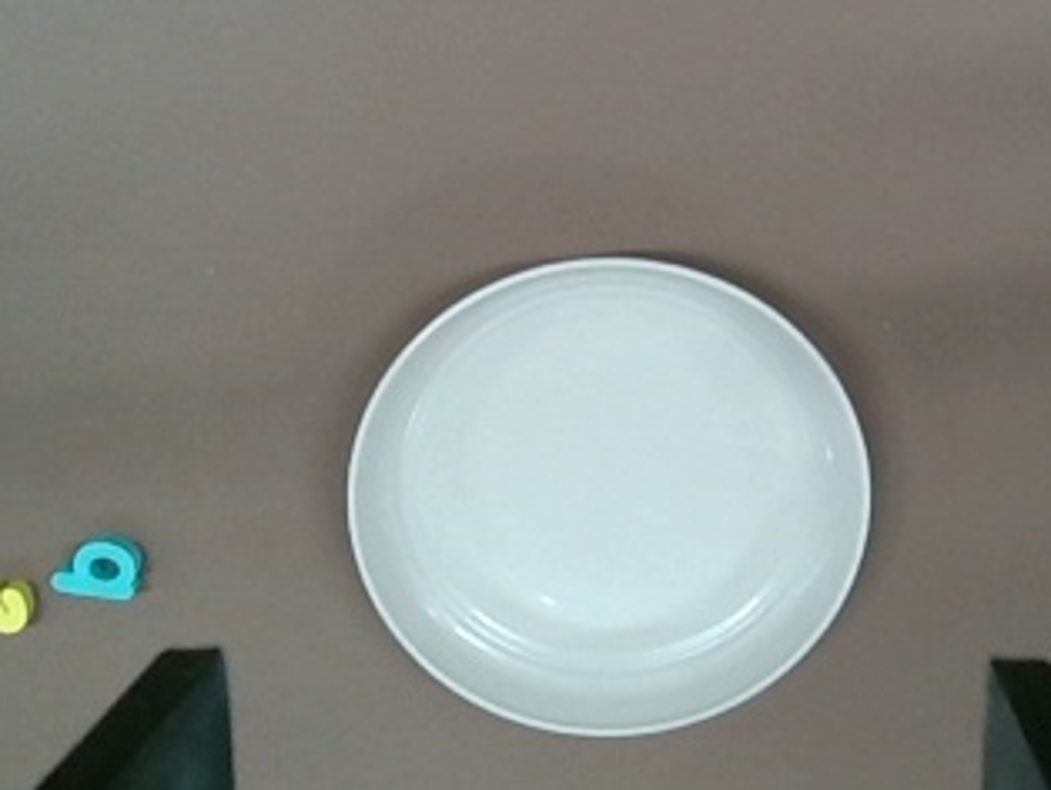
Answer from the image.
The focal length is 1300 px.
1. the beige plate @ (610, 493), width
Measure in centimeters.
Approximately 20.1 cm.
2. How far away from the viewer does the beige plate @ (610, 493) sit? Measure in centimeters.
Approximately 51.4 cm.
